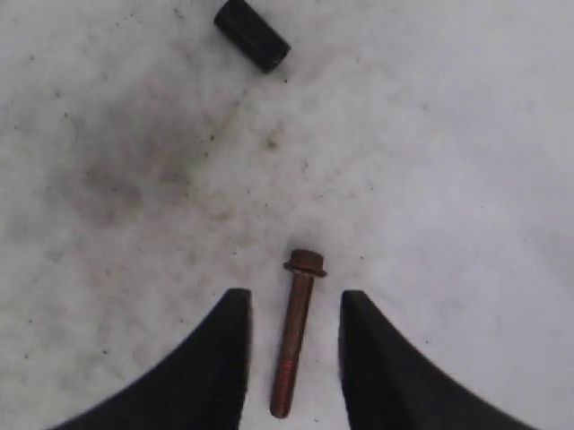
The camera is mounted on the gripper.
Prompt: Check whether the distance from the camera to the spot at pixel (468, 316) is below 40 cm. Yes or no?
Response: yes

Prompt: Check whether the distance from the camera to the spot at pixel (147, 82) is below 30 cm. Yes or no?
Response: yes

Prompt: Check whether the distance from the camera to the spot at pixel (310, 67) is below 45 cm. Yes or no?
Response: yes

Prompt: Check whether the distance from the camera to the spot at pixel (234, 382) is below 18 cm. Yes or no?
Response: yes

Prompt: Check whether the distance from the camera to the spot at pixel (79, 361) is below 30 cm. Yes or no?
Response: yes

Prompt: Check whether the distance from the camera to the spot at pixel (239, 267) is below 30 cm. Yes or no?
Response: yes

